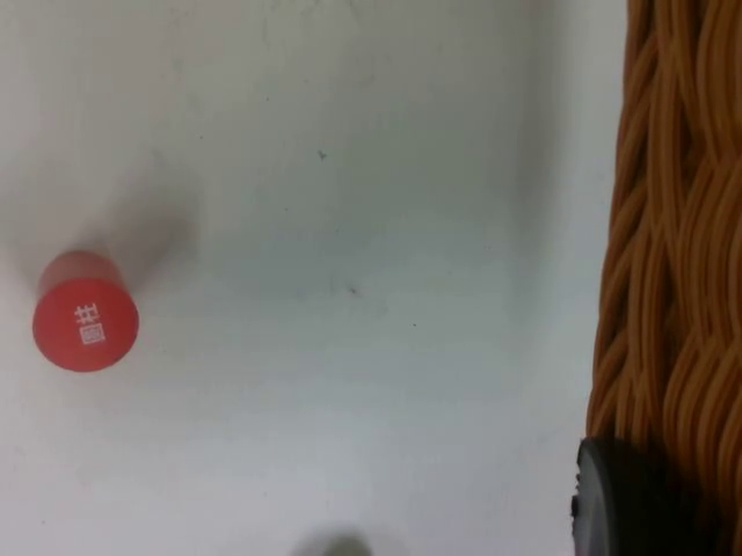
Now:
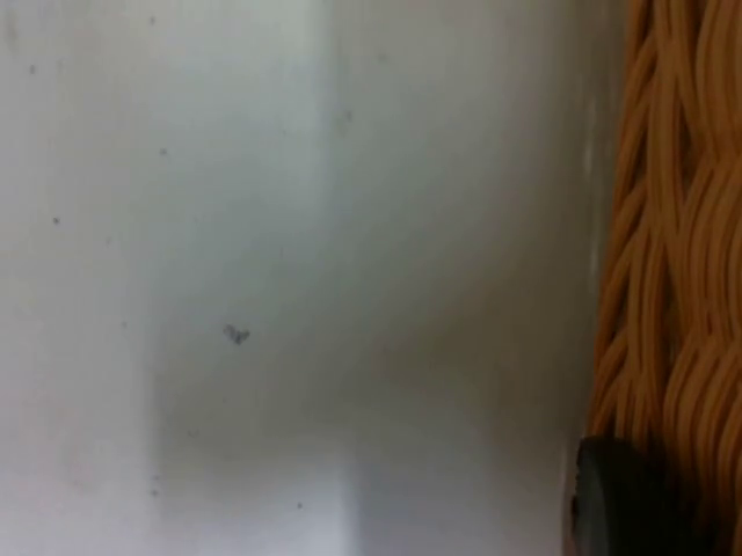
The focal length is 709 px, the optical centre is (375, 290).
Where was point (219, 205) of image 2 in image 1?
[320, 104]
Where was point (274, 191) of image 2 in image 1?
[340, 102]
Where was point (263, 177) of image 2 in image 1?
[337, 96]
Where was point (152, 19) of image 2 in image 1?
[307, 34]
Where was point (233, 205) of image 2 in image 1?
[325, 104]
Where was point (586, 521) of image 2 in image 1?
on the gripper
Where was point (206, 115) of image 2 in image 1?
[320, 70]
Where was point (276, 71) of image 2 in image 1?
[346, 57]
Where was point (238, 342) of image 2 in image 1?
[321, 157]
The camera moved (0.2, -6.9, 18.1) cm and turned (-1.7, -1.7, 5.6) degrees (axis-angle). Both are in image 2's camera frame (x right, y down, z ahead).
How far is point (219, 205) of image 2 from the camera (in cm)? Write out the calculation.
In image 1: (320, 104)
Lens distortion: small
Without the rotation = (320, 104) rotated by (1.7, 1.7, -5.6) degrees = (322, 87)
Shift in y = 87 - 205 = -118 px
Pixels from centre = 87 - 290 = -203 px
Depth = (focal length * move down - pixels from centre * move ahead) / shift = (709 * (-6.9) - (-203) * 18.1) / (-118) = (-4892.1 - (-3674.3)) / (-118) = -1217.8 / (-118) = 10.3 cm
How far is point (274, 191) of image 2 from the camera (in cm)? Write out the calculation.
In image 1: (340, 102)
Lens distortion: small
Without the rotation = (340, 102) rotated by (1.7, 1.7, -5.6) degrees = (342, 83)
Shift in y = 83 - 191 = -108 px
Pixels from centre = 83 - 290 = -207 px
Depth = (focal length * move down - pixels from centre * move ahead) / shift = (709 * (-6.9) - (-207) * 18.1) / (-108) = (-4892.1 - (-3746.7)) / (-108) = -1145.4 / (-108) = 10.6 cm
